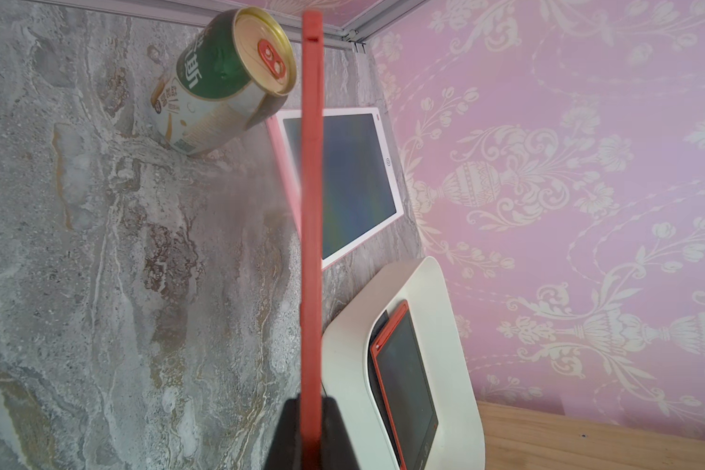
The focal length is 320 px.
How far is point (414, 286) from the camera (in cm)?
52.7
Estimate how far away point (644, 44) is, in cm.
41.7
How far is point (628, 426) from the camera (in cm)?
55.8
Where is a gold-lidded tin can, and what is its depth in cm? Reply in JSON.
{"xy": [228, 81], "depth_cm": 19.4}
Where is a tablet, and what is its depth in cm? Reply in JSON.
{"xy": [360, 193], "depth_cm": 48.5}
